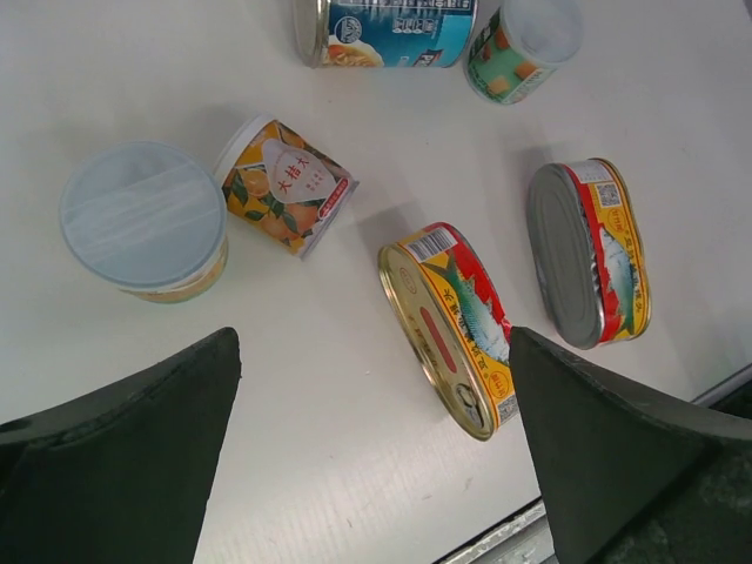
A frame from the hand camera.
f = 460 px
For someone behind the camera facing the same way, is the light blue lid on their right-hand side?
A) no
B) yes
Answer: A
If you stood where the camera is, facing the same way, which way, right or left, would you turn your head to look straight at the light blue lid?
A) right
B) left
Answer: B
